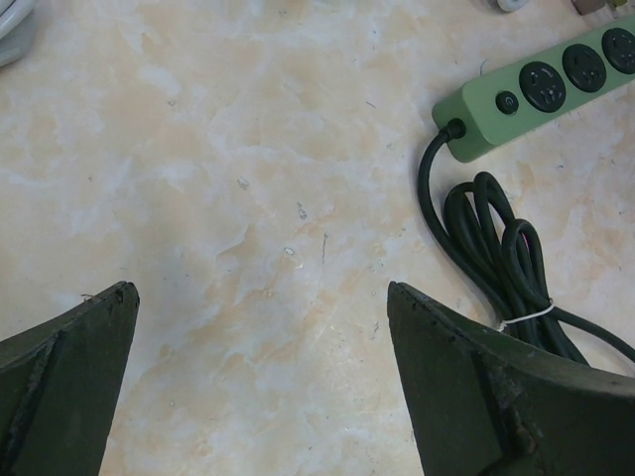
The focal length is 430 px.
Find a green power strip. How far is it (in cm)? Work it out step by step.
Position in the image: (515, 98)
Edges: (548, 49), (577, 106)
Apparent size = √((577 - 548)² + (106 - 49)²) = 64 px
Physical size ≈ 4.4 cm
Depth = focal length · physical size / apparent size = 430 · 4.4 / 64 = 29.6 cm
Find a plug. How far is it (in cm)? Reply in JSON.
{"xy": [13, 47], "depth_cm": 21.4}
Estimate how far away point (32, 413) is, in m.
0.081
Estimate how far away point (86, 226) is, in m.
0.222
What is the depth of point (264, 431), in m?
0.224
